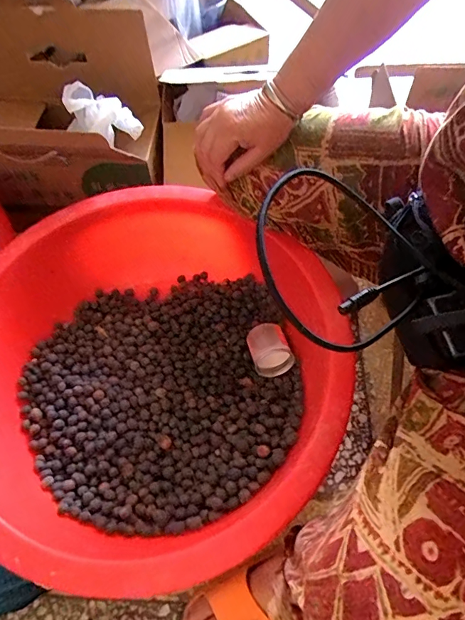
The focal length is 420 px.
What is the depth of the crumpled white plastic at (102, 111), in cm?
76.6
